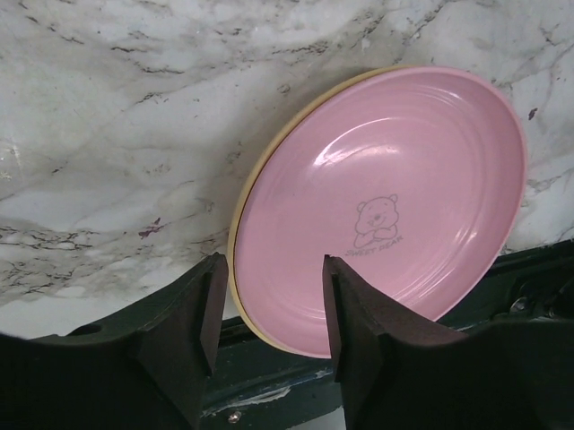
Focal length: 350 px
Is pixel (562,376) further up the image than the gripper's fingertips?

No.

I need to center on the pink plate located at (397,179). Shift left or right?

That's right.

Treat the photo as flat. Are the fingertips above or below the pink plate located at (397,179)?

In the photo, the fingertips are below the pink plate located at (397,179).

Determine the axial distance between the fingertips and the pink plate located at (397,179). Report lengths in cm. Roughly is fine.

Estimated 8 centimetres.

